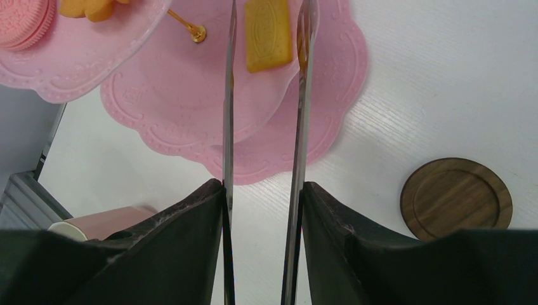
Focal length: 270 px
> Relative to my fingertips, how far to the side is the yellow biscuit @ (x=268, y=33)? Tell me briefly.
Should be 0.3 centimeters to the right.
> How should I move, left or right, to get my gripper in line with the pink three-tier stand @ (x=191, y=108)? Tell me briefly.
That's left.
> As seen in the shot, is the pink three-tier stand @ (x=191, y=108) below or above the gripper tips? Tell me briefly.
The pink three-tier stand @ (x=191, y=108) appears above the gripper tips in the shot.
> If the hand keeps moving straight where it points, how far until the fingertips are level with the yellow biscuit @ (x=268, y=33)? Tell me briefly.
10.7 centimeters forward.
